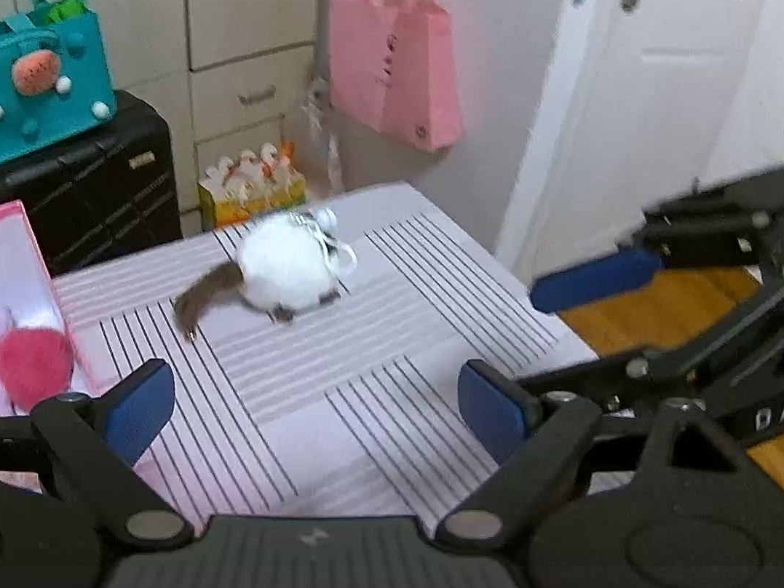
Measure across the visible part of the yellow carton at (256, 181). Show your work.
True size ≈ 24.9 cm
Opposite edges: (199, 199), (296, 170)
Size in pixels = sqrt((296 - 199)^2 + (199 - 170)^2) = 101 px
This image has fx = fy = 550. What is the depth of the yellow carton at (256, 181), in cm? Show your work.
Depth = focal length * true size / size in pixels = 550 * 24.9 / 101 = 135.6 cm
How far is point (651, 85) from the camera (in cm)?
94.7
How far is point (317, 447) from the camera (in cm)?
33.9
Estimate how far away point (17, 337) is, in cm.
32.5
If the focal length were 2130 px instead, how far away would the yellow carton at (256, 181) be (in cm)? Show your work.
Depth = focal length * true size / size in pixels = 2130 * 24.9 / 101 = 525.1 cm
